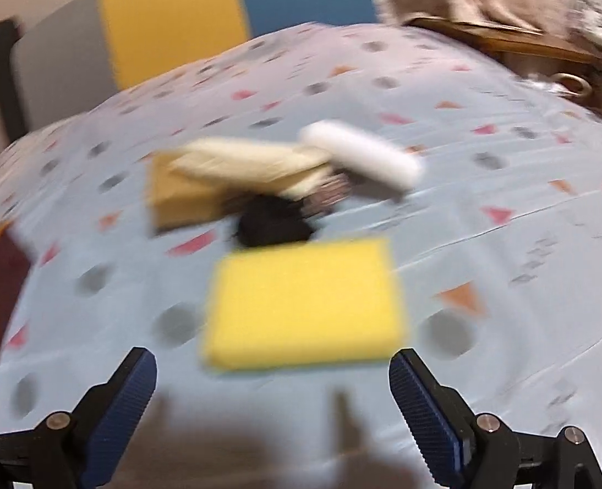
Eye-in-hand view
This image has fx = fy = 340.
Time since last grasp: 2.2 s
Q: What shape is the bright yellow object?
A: A rectangular block
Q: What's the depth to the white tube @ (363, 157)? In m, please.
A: Estimated at 0.258 metres.
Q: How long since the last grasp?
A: The last grasp was 2.2 s ago.
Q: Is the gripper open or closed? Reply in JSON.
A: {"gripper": "open"}
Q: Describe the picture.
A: An open gripper faces a bright yellow block on a patterned light-coloured cloth, with a white cylinder, a black item and other blurry objects behind it.
